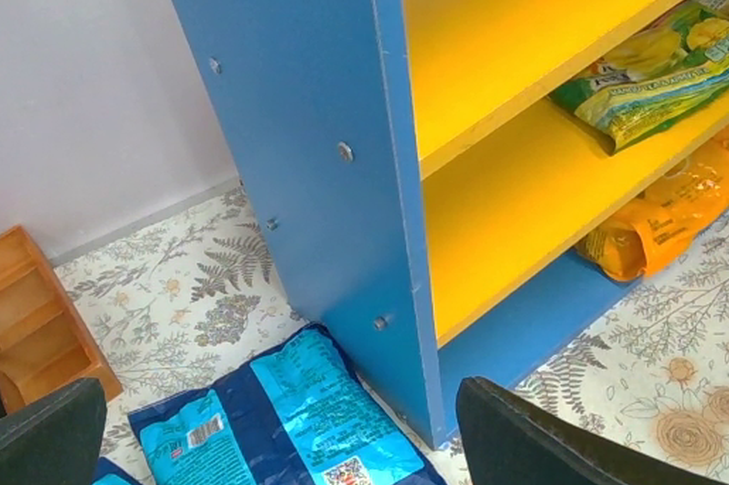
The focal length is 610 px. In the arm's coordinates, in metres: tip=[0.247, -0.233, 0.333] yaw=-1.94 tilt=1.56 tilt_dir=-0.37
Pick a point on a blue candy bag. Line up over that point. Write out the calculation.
Blue candy bag: pixel (283, 461)
Spot straight below the gripper: below the picture
Offset right in the picture ≈ -0.065 m
Offset up in the picture ≈ 0.112 m
Picture right, in the arm's axes = (cos(yaw), sin(yaw)) = (cos(-1.94), sin(-1.94)) = (-0.361, -0.933)
Picture up, in the arm's axes = (-sin(yaw), cos(yaw)) = (0.933, -0.361)
Move = offset right * picture right + offset up * picture up = -0.065 * (-0.361, -0.933) + 0.112 * (0.933, -0.361) = (0.128, 0.020) m
New position = tip + move = (0.247, -0.233) + (0.128, 0.020) = (0.375, -0.213) m
Length of the move = sqrt(0.128^2 + 0.020^2) = 0.130 m
Lined up before the move (within 0.02 m)? 0.130 >= 0.02, so no
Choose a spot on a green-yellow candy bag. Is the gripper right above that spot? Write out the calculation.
Green-yellow candy bag: pixel (680, 62)
Spot straight below the gripper: below the picture
Offset right in the picture ≈ 0.246 m
Offset up in the picture ≈ 0.316 m
Picture right, in the arm's axes = (cos(yaw), sin(yaw)) = (cos(-1.94), sin(-1.94)) = (-0.361, -0.933)
Picture up, in the arm's axes = (-sin(yaw), cos(yaw)) = (0.933, -0.361)
Move = offset right * picture right + offset up * picture up = 0.246 * (-0.361, -0.933) + 0.316 * (0.933, -0.361) = (0.206, -0.344) m
New position = tip + move = (0.247, -0.233) + (0.206, -0.344) = (0.453, -0.577) m
Length of the move = sqrt(0.206^2 + (-0.344)^2) = 0.401 m
Lined up (within 0.02 m)? 0.401 >= 0.02, so no
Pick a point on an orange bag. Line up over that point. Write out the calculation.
Orange bag: pixel (633, 243)
Spot straight below the gripper: below the picture
Offset right in the picture ≈ 0.218 m
Offset up in the picture ≈ 0.259 m
Picture right, in the arm's axes = (cos(yaw), sin(yaw)) = (cos(-1.94), sin(-1.94)) = (-0.361, -0.933)
Picture up, in the arm's axes = (-sin(yaw), cos(yaw)) = (0.933, -0.361)
Move = offset right * picture right + offset up * picture up = 0.218 * (-0.361, -0.933) + 0.259 * (0.933, -0.361) = (0.163, -0.297) m
New position = tip + move = (0.247, -0.233) + (0.163, -0.297) = (0.410, -0.530) m
Length of the move = sqrt(0.163^2 + (-0.297)^2) = 0.339 m
Lined up before the move (within 0.02 m)? 0.339 >= 0.02, so no
